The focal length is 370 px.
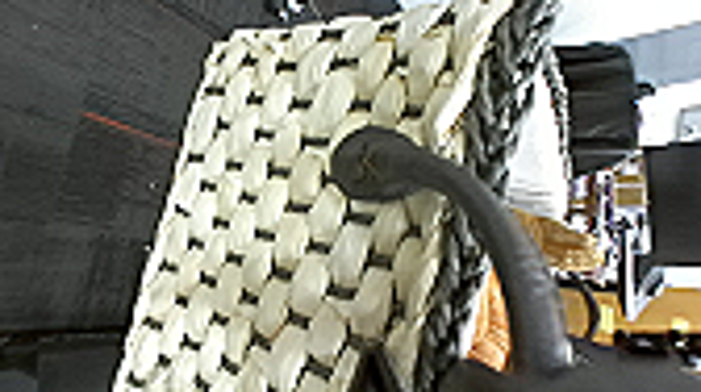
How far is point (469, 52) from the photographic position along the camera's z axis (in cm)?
12.9

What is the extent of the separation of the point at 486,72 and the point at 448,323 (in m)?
0.085

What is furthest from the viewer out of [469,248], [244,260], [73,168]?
[73,168]

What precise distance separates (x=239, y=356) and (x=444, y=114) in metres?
0.136

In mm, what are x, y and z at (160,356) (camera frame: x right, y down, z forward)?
(-97, 79, 196)

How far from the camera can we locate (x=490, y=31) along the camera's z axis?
129 millimetres

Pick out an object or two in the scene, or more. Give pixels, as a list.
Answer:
- dark handle (461, 218)

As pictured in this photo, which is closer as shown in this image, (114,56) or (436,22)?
(436,22)

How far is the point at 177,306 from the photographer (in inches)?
7.65

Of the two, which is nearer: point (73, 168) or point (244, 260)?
point (244, 260)

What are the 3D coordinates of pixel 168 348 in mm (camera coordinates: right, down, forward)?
(-91, 73, 192)

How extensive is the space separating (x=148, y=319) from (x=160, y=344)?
0.017m

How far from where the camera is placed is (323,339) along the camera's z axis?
0.488ft

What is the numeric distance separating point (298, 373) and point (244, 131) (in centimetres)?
11.6

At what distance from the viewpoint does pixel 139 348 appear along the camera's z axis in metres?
0.200

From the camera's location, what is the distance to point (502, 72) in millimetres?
126

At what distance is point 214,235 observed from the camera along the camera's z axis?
0.188 metres

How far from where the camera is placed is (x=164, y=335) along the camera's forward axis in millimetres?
195
